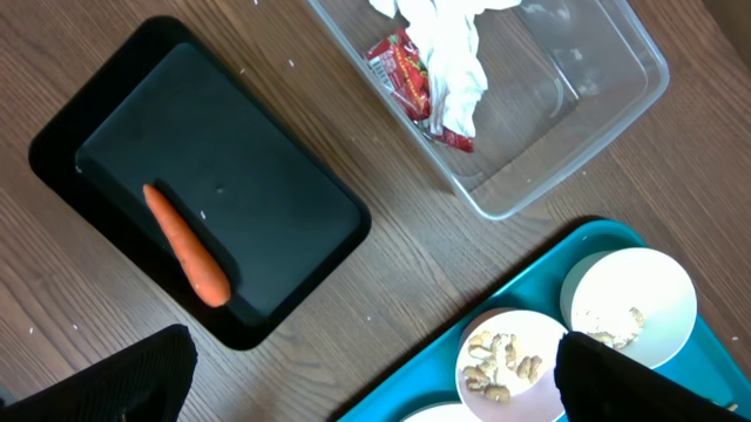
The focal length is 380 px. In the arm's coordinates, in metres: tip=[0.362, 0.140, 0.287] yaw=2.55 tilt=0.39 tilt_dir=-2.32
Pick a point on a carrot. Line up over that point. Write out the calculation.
Carrot: pixel (204, 273)
Spot straight below the gripper: (356, 225)
Error right in the image ~ -0.145 m
Error up in the image ~ -0.046 m
Image right, in the arm's axes = (cos(yaw), sin(yaw)) = (cos(2.55), sin(2.55)) = (-0.830, 0.558)
Image up, in the arm's axes = (-sin(yaw), cos(yaw)) = (-0.558, -0.830)
Move = error right * image right + error up * image up = -0.145 * (-0.830, 0.558) + (-0.046) * (-0.558, -0.830) = (0.146, -0.043) m
New position = tip + move = (0.362, 0.140) + (0.146, -0.043) = (0.508, 0.097) m
Distance to move = sqrt(0.146**2 + (-0.043)**2) = 0.152 m
Lined up before moving (within 0.02 m)? 0.152 >= 0.02, so no
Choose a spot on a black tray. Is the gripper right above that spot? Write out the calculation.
Black tray: pixel (79, 168)
Spot straight below the gripper: (356, 225)
Error right in the image ~ -0.273 m
Error up in the image ~ 0.054 m
Image right, in the arm's axes = (cos(yaw), sin(yaw)) = (cos(2.55), sin(2.55)) = (-0.830, 0.558)
Image up, in the arm's axes = (-sin(yaw), cos(yaw)) = (-0.558, -0.830)
Move = error right * image right + error up * image up = -0.273 * (-0.830, 0.558) + 0.054 * (-0.558, -0.830) = (0.196, -0.197) m
New position = tip + move = (0.362, 0.140) + (0.196, -0.197) = (0.558, -0.057) m
Distance to move = sqrt(0.196**2 + (-0.197)**2) = 0.278 m
Lined up (within 0.02 m)? 0.278 >= 0.02, so no
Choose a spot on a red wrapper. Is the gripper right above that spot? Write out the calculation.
Red wrapper: pixel (400, 70)
Spot straight below the gripper: (356, 225)
Error right in the image ~ 0.039 m
Error up in the image ~ 0.147 m
Image right, in the arm's axes = (cos(yaw), sin(yaw)) = (cos(2.55), sin(2.55)) = (-0.830, 0.558)
Image up, in the arm's axes = (-sin(yaw), cos(yaw)) = (-0.558, -0.830)
Move = error right * image right + error up * image up = 0.039 * (-0.830, 0.558) + 0.147 * (-0.558, -0.830) = (-0.114, -0.100) m
New position = tip + move = (0.362, 0.140) + (-0.114, -0.100) = (0.248, 0.040) m
Distance to move = sqrt((-0.114)**2 + (-0.100)**2) = 0.152 m
Lined up (within 0.02 m)? 0.152 >= 0.02, so no
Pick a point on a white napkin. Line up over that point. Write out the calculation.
White napkin: pixel (441, 31)
Spot straight below the gripper: (356, 225)
Error right in the image ~ 0.075 m
Error up in the image ~ 0.182 m
Image right, in the arm's axes = (cos(yaw), sin(yaw)) = (cos(2.55), sin(2.55)) = (-0.830, 0.558)
Image up, in the arm's axes = (-sin(yaw), cos(yaw)) = (-0.558, -0.830)
Move = error right * image right + error up * image up = 0.075 * (-0.830, 0.558) + 0.182 * (-0.558, -0.830) = (-0.164, -0.109) m
New position = tip + move = (0.362, 0.140) + (-0.164, -0.109) = (0.198, 0.031) m
Distance to move = sqrt((-0.164)**2 + (-0.109)**2) = 0.197 m
Lined up before moving (within 0.02 m)? 0.197 >= 0.02, so no
